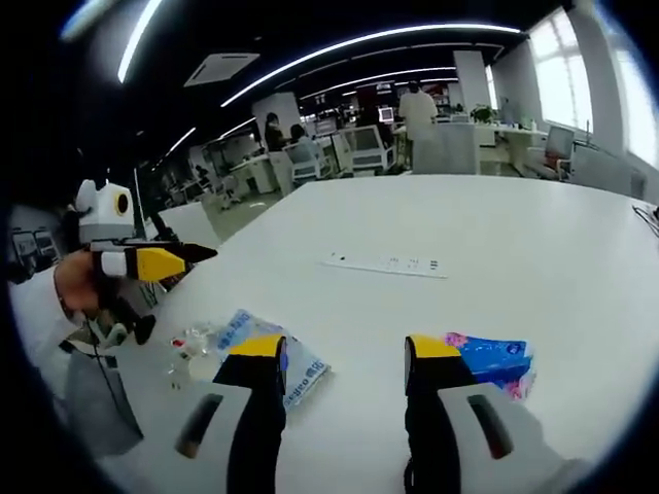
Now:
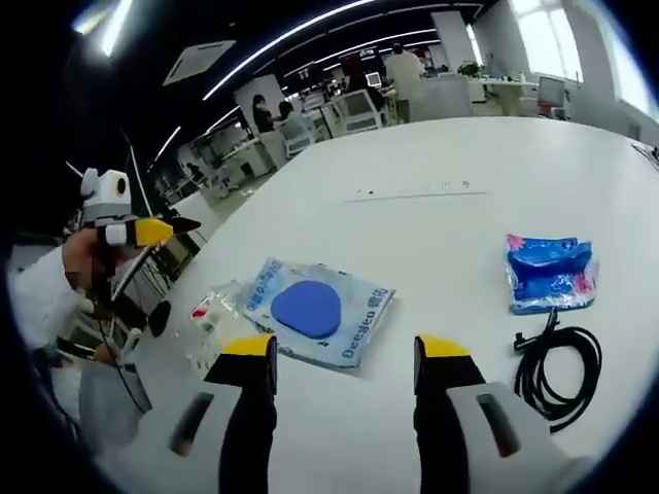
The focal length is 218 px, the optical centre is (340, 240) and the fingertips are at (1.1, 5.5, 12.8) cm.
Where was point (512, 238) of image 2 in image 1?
[454, 336]
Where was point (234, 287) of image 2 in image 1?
[209, 327]
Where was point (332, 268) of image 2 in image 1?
[287, 332]
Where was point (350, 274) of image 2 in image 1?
[300, 342]
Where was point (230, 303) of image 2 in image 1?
[203, 340]
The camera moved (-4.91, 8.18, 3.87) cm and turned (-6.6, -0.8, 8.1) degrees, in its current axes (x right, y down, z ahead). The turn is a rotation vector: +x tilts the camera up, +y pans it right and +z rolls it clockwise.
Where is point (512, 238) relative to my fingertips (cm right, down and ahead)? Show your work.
Match in image 1: (454, 336)
Lens distortion: too large to triangulate
Depth ≈ 22.1 cm
Right of the camera ≈ 22.6 cm
Down from the camera ≈ -0.3 cm
Offset = (right, down, depth) - fingertips = (22.6, -0.3, 22.1) - (1.1, 5.5, 12.8) = (21.5, -5.8, 9.3) cm
Would closing now pinch that exact spot? no
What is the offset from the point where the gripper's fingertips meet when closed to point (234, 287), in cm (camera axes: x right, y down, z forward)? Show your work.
Match in image 1: (209, 327)
Lens distortion: too large to triangulate
Depth ≈ 31.1 cm
Right of the camera ≈ -16.9 cm
Down from the camera ≈ 7.4 cm
Offset = (right, down, depth) - fingertips = (-16.9, 7.4, 31.1) - (1.1, 5.5, 12.8) = (-18.0, 1.9, 18.3) cm
Would closing now pinch that exact spot? no
